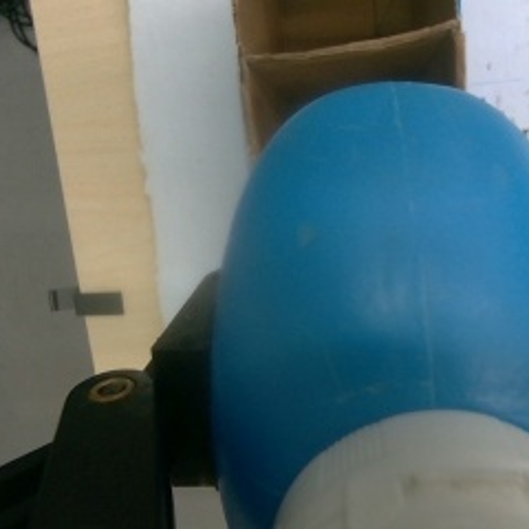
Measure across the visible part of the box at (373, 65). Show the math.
Actual size ≈ 9.8 cm
Edges: (240, 78), (462, 57)
Size in pixels = sqrt((462 - 240)^2 + (78 - 57)^2) = 223 px
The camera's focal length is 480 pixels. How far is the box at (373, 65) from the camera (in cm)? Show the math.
Depth = focal length * actual size / size in pixels = 480 * 9.8 / 223 = 21.1 cm
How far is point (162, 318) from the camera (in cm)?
42.2
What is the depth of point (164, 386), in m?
0.074
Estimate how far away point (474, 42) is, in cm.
35.9
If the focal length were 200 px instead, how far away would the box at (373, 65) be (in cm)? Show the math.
Depth = focal length * actual size / size in pixels = 200 * 9.8 / 223 = 8.8 cm
